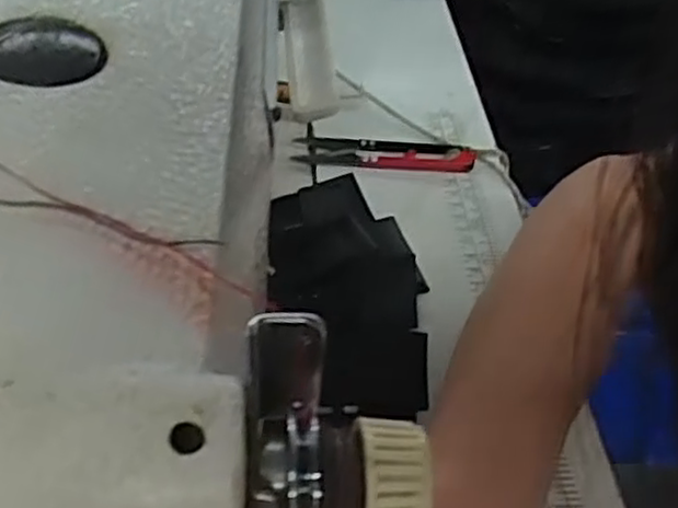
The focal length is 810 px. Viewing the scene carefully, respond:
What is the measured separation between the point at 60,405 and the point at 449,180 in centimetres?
40.2

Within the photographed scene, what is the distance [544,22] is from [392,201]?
0.382 meters

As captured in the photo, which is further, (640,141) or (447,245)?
(640,141)

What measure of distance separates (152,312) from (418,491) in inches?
1.58

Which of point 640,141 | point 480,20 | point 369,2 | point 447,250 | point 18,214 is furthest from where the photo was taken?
point 640,141

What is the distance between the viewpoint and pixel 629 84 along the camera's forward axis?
2.634 feet

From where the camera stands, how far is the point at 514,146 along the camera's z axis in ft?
2.699

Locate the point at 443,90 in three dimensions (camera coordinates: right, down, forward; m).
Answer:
(0.096, -0.151, 0.745)

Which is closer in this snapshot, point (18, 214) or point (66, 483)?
point (66, 483)

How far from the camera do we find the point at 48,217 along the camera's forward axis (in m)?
0.107

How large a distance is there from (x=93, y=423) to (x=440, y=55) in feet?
2.188

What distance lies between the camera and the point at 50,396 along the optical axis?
8.9 cm

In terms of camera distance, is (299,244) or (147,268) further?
(299,244)

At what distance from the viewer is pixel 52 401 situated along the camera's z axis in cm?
8.9

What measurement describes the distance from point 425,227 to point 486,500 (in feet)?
0.616

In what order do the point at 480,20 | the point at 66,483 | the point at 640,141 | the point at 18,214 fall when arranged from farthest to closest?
the point at 640,141 > the point at 480,20 > the point at 18,214 > the point at 66,483

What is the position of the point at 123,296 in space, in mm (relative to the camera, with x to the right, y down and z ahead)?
(-28, 5, 103)

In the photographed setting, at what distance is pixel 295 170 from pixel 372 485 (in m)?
0.378

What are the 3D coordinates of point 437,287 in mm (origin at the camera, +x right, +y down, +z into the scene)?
(49, 17, 406)

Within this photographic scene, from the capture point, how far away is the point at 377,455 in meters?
0.100

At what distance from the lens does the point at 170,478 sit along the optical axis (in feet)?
0.283

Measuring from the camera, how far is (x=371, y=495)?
0.321 feet

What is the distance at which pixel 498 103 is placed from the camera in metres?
0.791
